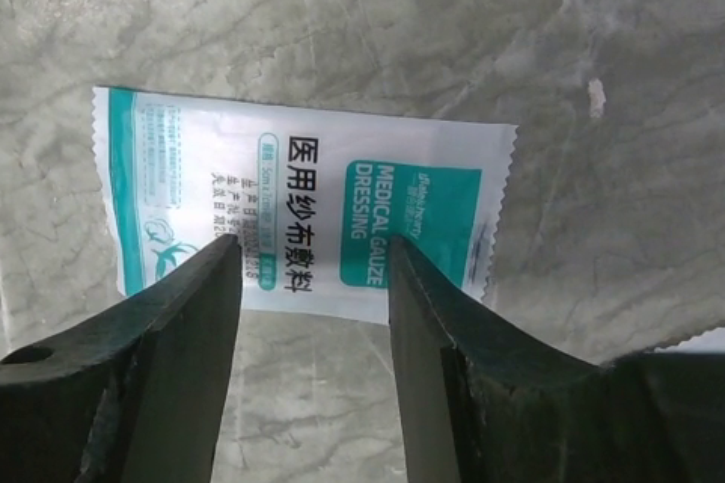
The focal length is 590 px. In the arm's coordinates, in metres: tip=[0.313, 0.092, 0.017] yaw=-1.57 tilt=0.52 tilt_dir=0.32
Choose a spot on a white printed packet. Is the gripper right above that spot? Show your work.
White printed packet: at (314, 186)
Going straight down, the gripper lands at: (317, 239)
Gap right in the picture ≈ -0.001 m
Gap up in the picture ≈ 0.015 m
Picture right, in the arm's axes = (cos(yaw), sin(yaw)) = (cos(-1.57), sin(-1.57)) = (0.001, -1.000)
Picture up, in the arm's axes = (-sin(yaw), cos(yaw)) = (1.000, 0.001)
Move = gap right * picture right + gap up * picture up = -0.001 * (0.001, -1.000) + 0.015 * (1.000, 0.001) = (0.015, 0.001) m
Target = tip + move = (0.313, 0.092) + (0.015, 0.001) = (0.328, 0.093) m
Distance to move = sqrt(0.015^2 + 0.001^2) = 0.015 m
Lined up (within 0.02 m)? 0.015 < 0.02, so yes
